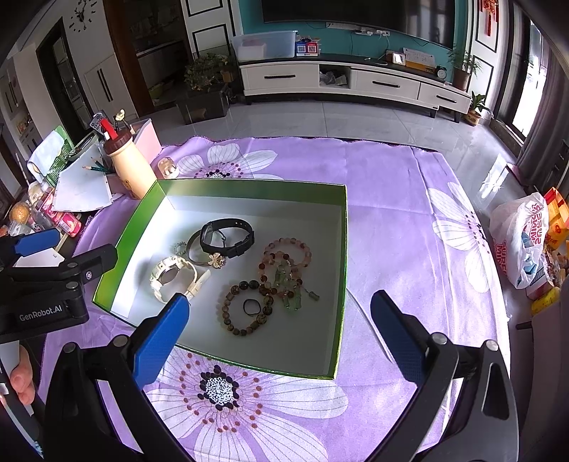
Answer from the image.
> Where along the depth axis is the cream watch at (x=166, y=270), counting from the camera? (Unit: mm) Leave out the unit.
244
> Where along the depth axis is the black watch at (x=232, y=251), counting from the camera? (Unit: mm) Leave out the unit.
266
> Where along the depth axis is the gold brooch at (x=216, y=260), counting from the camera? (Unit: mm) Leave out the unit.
266
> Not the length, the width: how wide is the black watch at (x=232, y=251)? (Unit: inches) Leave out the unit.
2.8
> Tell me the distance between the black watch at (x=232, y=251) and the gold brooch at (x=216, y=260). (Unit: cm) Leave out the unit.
2.4
